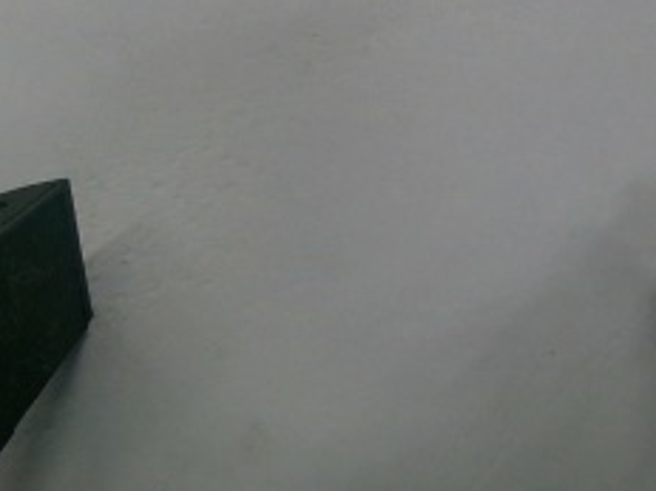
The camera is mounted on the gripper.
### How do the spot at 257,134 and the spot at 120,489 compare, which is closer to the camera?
The spot at 120,489, I think.

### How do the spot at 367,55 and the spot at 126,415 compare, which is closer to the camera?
The spot at 126,415, I think.

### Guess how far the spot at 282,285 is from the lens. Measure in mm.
It's 100 mm away.

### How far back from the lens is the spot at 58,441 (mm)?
Estimated at 92 mm.

